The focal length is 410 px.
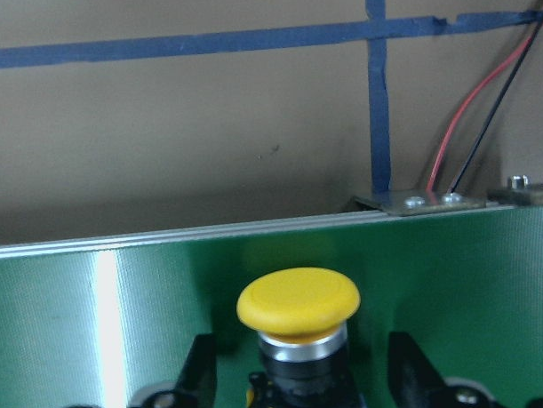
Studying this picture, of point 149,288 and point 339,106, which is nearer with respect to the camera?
point 149,288

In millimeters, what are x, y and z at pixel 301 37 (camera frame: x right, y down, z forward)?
(16, -86, 214)

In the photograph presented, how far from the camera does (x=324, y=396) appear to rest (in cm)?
12.3

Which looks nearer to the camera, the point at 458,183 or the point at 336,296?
the point at 336,296

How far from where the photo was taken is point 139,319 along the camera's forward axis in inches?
6.24

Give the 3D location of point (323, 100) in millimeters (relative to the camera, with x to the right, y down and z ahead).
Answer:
(27, -54, 218)

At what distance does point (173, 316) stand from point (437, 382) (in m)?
0.09

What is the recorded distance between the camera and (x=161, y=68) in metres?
0.22

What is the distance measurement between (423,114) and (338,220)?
0.10 metres

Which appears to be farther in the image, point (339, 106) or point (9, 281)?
point (339, 106)

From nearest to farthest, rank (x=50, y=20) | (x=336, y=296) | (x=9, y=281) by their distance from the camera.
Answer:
(x=336, y=296) < (x=9, y=281) < (x=50, y=20)

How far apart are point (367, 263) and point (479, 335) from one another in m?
0.05

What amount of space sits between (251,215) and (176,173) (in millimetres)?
46

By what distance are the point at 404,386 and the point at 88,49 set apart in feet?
0.70

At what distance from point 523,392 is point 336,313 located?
98 millimetres

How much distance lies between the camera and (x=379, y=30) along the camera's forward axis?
0.21 metres

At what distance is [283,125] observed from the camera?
0.22m

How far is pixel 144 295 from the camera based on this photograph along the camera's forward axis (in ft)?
0.52

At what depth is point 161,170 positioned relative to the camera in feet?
0.73

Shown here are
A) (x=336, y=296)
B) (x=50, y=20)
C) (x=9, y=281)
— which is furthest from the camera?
(x=50, y=20)

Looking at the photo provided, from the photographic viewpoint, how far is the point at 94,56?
8.47 inches

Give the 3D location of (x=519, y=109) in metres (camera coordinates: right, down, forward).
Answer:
(0.132, -0.050, 0.219)

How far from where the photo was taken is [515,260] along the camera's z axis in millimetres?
157
